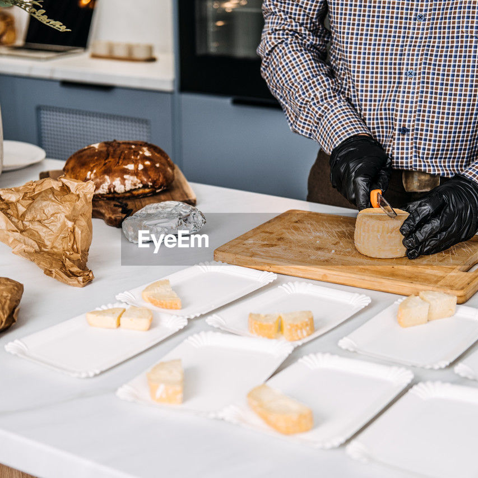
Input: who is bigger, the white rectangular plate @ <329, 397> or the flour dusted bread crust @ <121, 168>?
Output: That would be the white rectangular plate.
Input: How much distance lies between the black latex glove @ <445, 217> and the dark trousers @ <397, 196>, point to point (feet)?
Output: About 1.2ft apart.
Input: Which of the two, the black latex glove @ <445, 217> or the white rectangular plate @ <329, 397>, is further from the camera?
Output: I'd go with the black latex glove.
